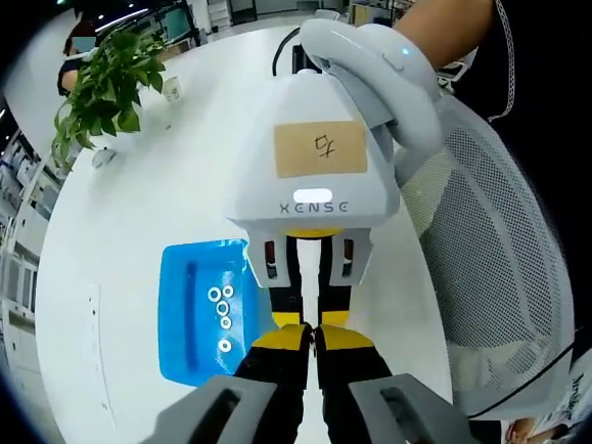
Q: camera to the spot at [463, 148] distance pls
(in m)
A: 0.223 metres
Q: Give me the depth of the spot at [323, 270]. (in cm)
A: 14.7 centimetres
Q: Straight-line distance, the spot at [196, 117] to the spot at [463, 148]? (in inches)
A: 22.8 inches
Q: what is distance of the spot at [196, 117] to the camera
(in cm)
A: 47.3 centimetres
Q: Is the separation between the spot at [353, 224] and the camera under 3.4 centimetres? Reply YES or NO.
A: NO
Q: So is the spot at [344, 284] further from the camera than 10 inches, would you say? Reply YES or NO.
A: NO
